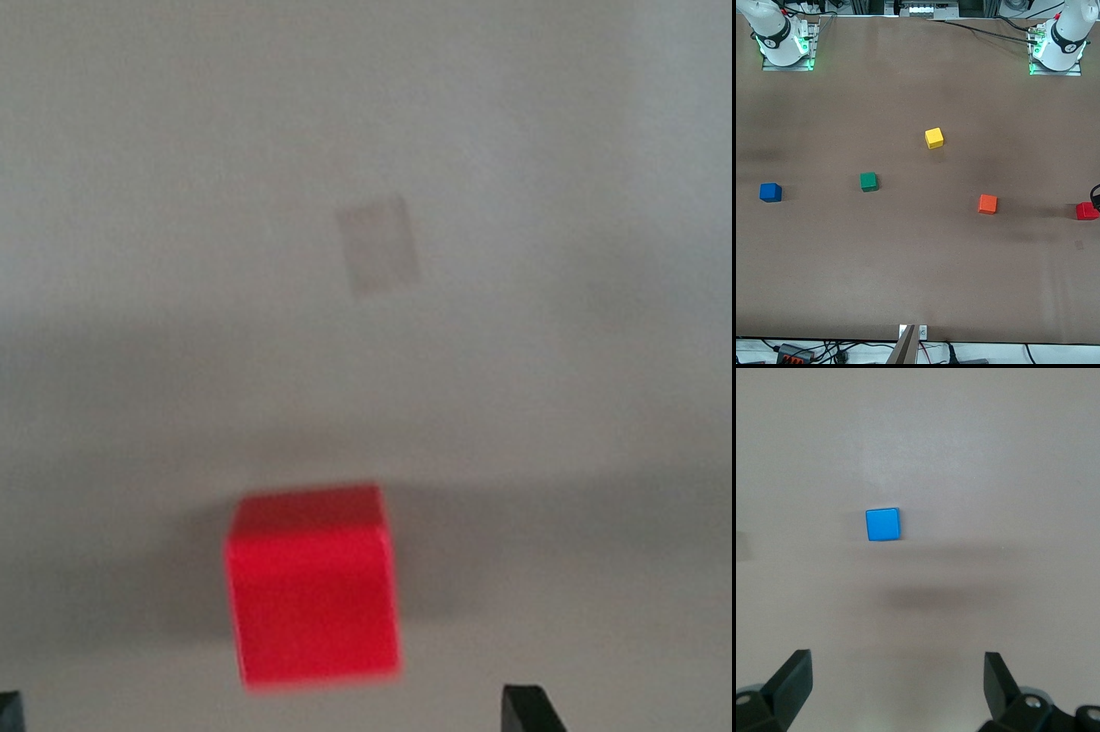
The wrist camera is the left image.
**What tool-frame translation puts the tip on the red block at <312, 583>?**
right: 0.009 m, then up: 0.001 m, then forward: 0.076 m

